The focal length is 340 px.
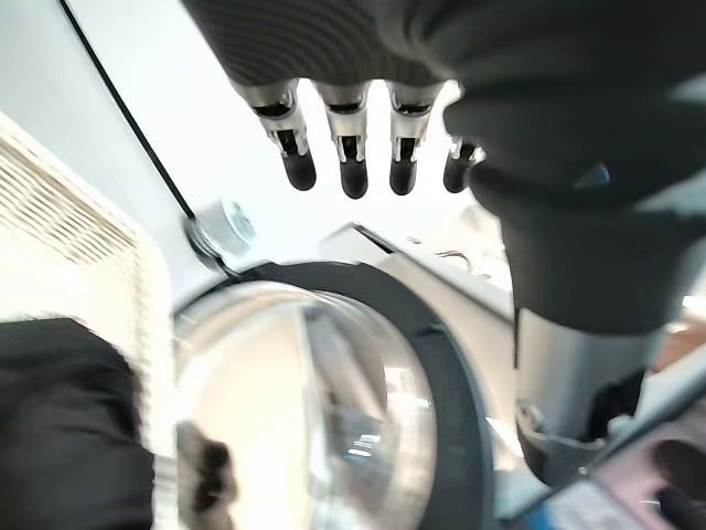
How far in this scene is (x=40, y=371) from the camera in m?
0.158

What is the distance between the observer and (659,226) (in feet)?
0.181

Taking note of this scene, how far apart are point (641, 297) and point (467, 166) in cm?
9.3

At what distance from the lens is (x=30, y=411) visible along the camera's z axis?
0.148m

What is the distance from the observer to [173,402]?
28.0 cm

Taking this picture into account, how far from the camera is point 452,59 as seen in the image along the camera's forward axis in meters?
0.062

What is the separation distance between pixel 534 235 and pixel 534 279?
0.45 inches

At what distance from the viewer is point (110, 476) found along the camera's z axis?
0.155 meters

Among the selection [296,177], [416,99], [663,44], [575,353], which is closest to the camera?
[663,44]

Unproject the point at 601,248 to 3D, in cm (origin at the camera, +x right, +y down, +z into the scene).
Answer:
(4.2, -0.6, 6.0)

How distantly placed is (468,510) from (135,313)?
0.324 metres

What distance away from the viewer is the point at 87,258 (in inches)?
11.91

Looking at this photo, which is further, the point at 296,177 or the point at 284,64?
the point at 296,177

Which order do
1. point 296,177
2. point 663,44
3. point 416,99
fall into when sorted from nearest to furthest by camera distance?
point 663,44
point 416,99
point 296,177

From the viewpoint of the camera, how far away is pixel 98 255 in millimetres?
308

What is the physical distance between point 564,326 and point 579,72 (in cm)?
4.8

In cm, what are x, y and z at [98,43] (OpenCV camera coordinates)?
(-61.5, -56.5, 80.2)

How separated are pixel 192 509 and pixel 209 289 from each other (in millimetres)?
221

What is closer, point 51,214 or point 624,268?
point 624,268

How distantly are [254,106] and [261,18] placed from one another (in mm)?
43

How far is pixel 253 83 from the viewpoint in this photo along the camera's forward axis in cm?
9.3

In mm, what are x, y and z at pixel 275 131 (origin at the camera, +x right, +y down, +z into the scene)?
(-34, -61, 139)

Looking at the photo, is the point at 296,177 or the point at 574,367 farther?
the point at 296,177
